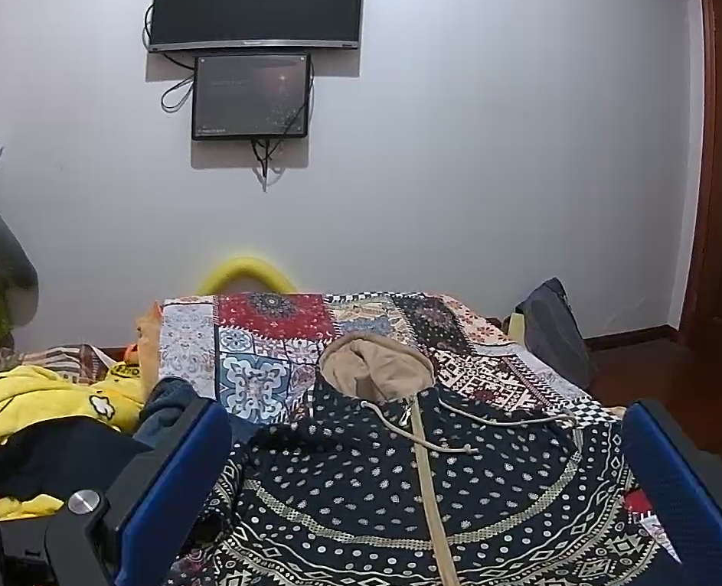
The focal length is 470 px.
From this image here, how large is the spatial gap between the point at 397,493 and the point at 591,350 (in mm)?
1855

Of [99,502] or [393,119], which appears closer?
[99,502]

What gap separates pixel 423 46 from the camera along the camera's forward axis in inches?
58.96

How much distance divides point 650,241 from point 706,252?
304 mm

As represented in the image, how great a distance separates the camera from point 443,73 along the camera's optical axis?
1543 mm

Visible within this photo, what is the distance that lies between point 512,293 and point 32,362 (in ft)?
5.662

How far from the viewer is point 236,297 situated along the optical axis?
3.110 ft

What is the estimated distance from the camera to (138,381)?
0.692m

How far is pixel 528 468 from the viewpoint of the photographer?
1.678 ft

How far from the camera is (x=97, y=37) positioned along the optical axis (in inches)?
49.95

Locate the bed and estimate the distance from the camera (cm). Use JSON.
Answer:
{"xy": [272, 335], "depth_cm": 88.5}

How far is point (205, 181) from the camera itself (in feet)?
4.950

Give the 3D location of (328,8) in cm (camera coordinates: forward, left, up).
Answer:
(134.4, 13.6, 93.2)

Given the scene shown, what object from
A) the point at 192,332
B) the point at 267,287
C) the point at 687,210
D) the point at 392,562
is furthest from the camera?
the point at 687,210

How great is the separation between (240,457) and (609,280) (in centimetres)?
193.5

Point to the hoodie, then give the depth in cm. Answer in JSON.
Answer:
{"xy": [426, 511], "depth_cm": 46.1}

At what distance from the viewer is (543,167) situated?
68.14 inches

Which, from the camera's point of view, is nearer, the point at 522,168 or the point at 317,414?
the point at 317,414

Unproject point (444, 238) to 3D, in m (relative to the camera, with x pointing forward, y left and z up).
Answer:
(1.738, -0.312, 0.206)
